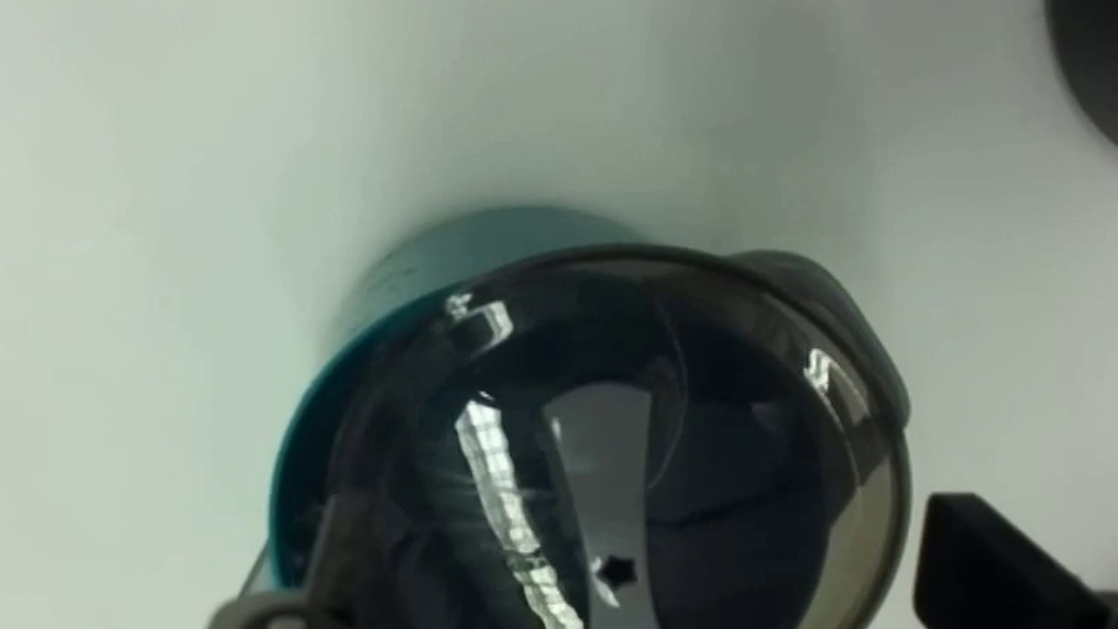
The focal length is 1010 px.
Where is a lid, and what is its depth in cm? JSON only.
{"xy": [620, 452], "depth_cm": 18.2}
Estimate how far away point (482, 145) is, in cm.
25.6
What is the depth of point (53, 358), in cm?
27.8
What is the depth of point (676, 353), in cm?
18.0
